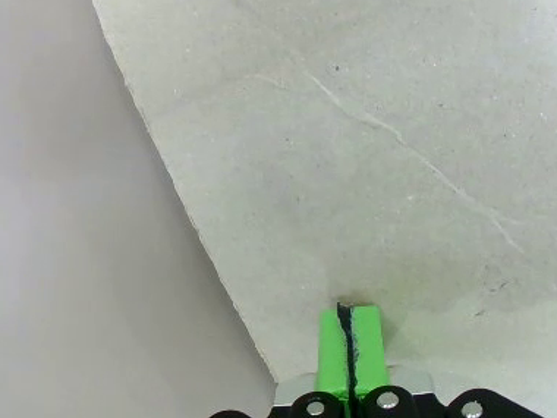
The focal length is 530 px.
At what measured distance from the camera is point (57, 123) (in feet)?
0.681

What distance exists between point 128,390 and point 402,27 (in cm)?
21.0

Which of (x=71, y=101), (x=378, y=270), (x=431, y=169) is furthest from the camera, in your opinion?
(x=71, y=101)

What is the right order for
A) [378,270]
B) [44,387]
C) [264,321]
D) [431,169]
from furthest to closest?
[44,387], [264,321], [378,270], [431,169]

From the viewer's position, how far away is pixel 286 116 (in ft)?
0.467

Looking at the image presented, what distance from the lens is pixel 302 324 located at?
172 millimetres

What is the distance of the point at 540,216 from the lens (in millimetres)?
118

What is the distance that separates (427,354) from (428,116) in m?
0.072

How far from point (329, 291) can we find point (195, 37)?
0.085m

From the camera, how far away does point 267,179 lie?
0.156 meters

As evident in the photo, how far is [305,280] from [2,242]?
0.489 feet

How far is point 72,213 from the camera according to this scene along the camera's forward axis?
0.717 ft

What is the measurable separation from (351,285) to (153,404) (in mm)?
143

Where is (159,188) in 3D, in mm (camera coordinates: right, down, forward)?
(-49, -8, 215)

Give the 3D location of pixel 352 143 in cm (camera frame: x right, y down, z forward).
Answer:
(1.9, -1.7, 13.4)

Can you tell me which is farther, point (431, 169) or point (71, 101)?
point (71, 101)

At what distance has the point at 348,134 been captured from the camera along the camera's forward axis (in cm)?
13.4

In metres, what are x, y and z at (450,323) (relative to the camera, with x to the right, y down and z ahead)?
(0.048, 0.033, 0.143)

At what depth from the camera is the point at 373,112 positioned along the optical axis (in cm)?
12.8

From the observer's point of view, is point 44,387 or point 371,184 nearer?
point 371,184

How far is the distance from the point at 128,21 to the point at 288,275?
99 mm

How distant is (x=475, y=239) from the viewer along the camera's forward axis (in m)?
0.128
